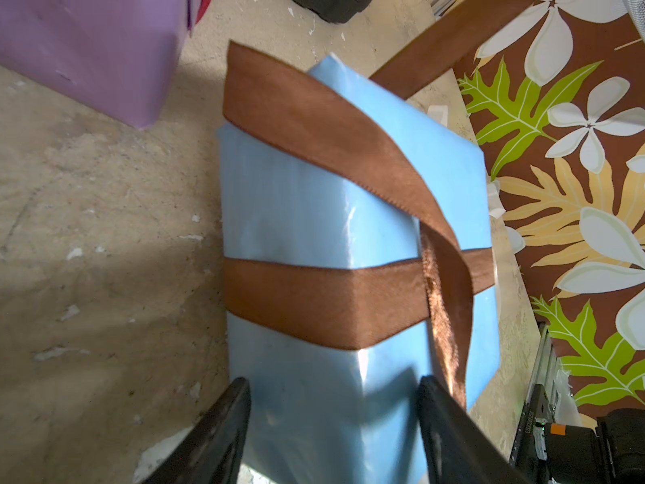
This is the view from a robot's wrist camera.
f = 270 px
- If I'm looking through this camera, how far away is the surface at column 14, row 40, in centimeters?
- About 9.4 cm from the camera.
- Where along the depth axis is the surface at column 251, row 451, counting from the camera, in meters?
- That's 0.100 m.
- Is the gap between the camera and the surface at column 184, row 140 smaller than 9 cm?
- nope
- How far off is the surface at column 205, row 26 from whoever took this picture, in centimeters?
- Approximately 17.0 cm.
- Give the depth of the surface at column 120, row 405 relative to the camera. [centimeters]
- Somewhere near 10.4 cm.
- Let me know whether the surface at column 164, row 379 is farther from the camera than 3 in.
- yep
